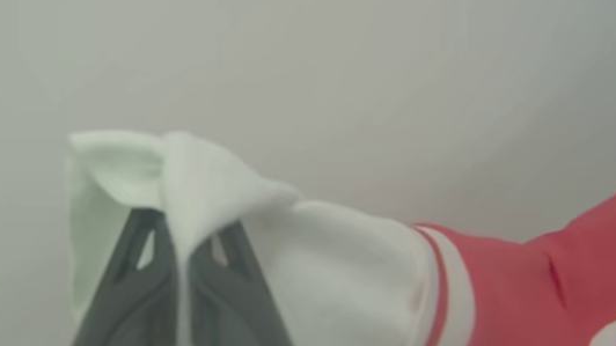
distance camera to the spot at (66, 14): 32.0 cm
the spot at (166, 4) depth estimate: 34.7 cm
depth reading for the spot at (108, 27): 33.4 cm
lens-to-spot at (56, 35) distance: 32.0 cm
